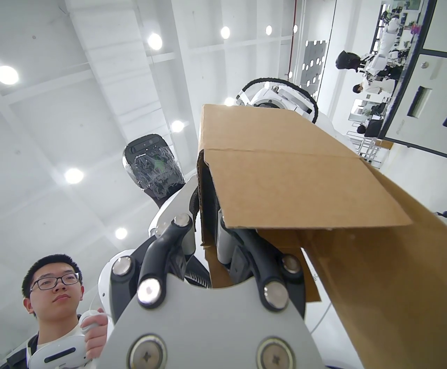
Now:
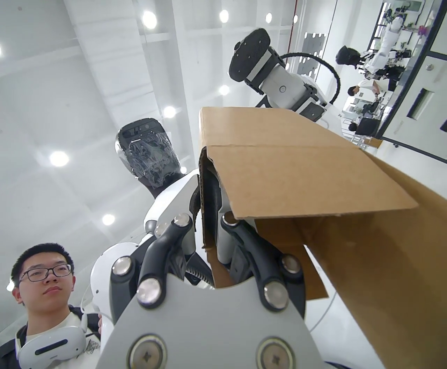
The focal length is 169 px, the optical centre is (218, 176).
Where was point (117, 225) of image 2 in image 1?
[129, 239]
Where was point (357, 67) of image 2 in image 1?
[358, 70]
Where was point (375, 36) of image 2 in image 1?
[377, 38]
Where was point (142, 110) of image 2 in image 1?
[151, 126]
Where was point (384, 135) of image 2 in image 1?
[386, 135]
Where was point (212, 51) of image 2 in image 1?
[216, 66]
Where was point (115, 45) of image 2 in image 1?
[124, 67]
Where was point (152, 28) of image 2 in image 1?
[157, 49]
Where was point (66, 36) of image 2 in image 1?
[78, 61]
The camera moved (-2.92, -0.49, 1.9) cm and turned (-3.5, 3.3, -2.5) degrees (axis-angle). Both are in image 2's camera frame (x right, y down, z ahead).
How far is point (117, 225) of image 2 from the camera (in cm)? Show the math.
Same point in image 1: (129, 239)
Lens distortion: small
With the camera's turn undone = (129, 239) rotated by (3.5, -3.3, 2.5) degrees = (116, 225)
Shift in x = 116 − 117 = -1 px, too small to triangulate
Estimated depth ≈ 408.8 cm
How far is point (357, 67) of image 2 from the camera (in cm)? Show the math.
Same point in image 1: (358, 70)
Lens distortion: too large to triangulate
Estimated depth ≈ 156.1 cm
